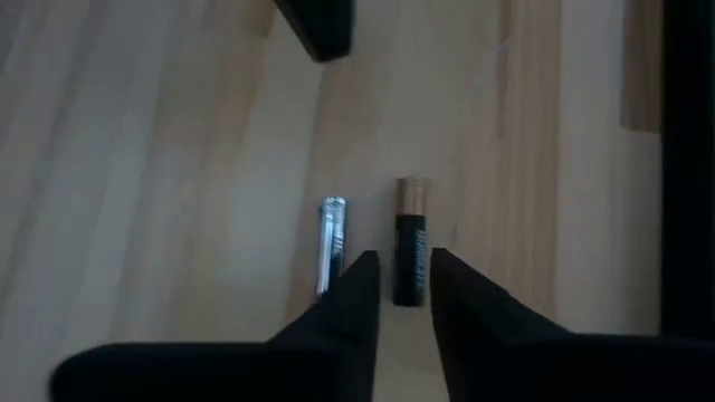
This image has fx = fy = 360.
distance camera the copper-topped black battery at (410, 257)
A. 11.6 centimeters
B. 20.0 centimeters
A
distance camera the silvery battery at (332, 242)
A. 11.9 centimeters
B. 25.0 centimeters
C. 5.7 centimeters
A
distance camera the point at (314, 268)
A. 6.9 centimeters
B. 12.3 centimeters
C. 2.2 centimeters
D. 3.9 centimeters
B
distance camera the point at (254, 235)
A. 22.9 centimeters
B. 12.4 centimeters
B
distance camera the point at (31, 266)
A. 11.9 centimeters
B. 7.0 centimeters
A
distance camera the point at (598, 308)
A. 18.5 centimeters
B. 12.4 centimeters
B
